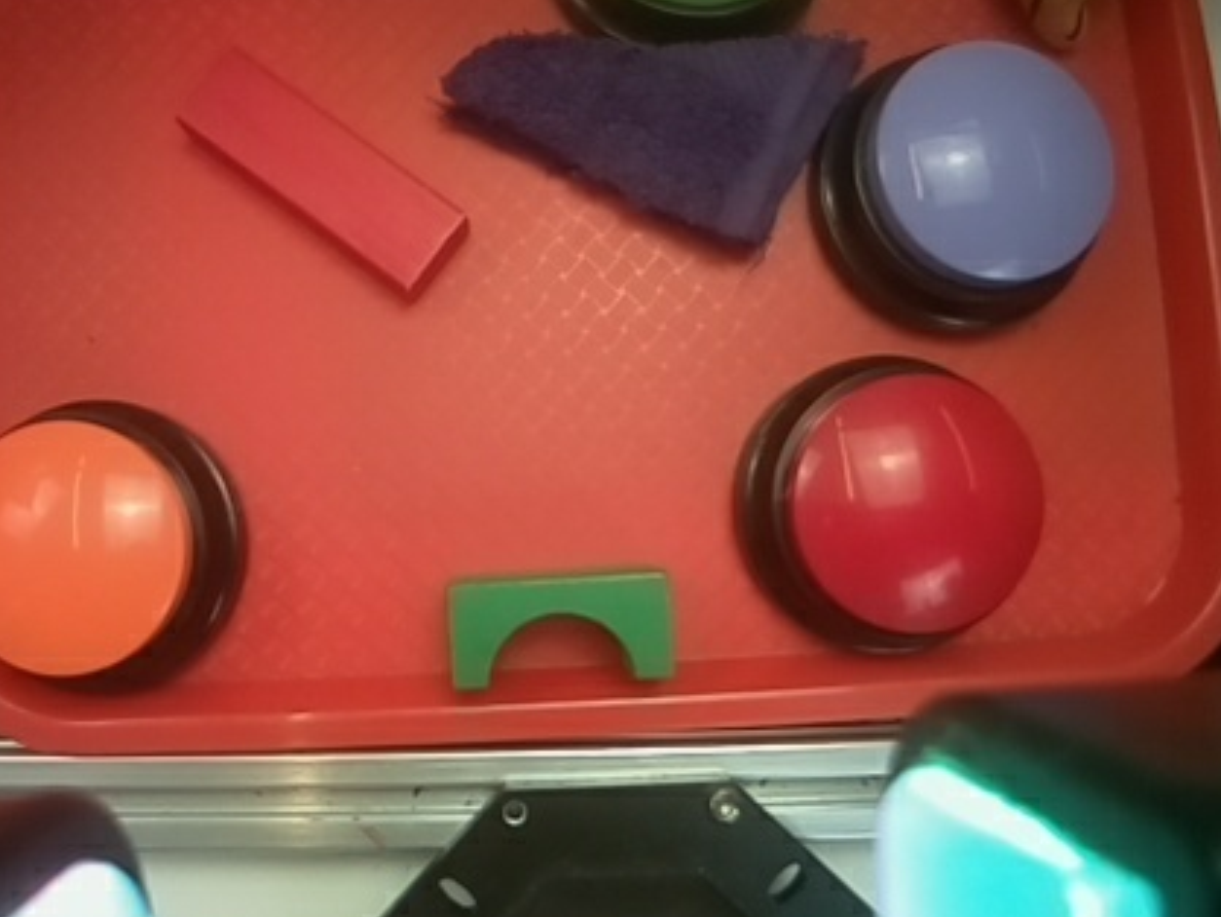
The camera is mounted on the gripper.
Could a parallel gripper set to 1.6 cm close around the long flat red block? Reply YES or NO. Answer: NO
Guess the length of the long flat red block. [centimeters] Just the number. Answer: 9.5
What's the distance to the red tray from the camera position? [centimeters] Just the number. Answer: 29.5
Find the depth of the red button. [centimeters] Just the number. Answer: 26.7
